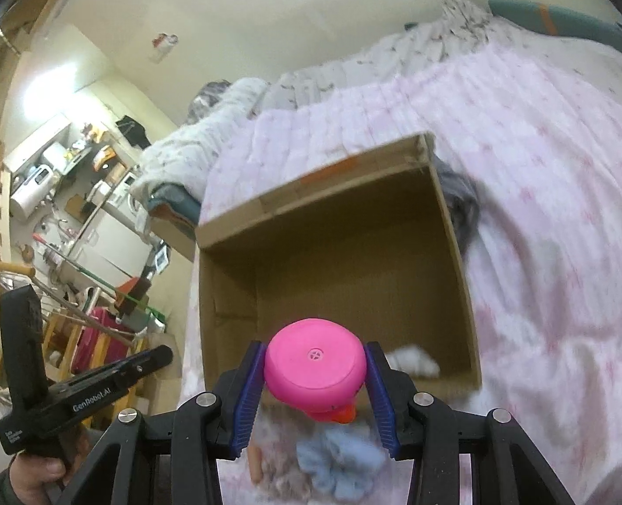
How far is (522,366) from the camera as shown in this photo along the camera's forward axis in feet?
0.577

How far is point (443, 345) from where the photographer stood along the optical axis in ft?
0.773

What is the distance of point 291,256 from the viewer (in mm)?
366

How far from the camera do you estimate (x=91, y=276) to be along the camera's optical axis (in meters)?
1.282

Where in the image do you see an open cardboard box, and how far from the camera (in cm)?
[335,249], 33.5 cm

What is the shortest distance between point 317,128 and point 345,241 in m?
0.545

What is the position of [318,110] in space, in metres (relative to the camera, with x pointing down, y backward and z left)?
(-0.468, -0.801, -0.023)

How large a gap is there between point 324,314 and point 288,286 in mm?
67

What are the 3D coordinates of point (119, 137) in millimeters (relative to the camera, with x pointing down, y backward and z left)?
(-1399, -2351, 2200)

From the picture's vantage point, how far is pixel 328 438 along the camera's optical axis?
189mm

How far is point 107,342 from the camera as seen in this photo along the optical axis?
1.237 metres

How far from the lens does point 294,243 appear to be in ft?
1.099

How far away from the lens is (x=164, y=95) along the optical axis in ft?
4.540

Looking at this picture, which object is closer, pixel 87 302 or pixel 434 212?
pixel 434 212

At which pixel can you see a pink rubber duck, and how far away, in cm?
(316, 367), 9.5 cm

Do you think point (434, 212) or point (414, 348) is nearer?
point (414, 348)

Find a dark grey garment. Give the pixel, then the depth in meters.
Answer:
(462, 205), 0.269 meters

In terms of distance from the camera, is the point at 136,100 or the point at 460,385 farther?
the point at 136,100

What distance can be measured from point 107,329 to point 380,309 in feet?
5.090

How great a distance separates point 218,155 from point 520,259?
793mm
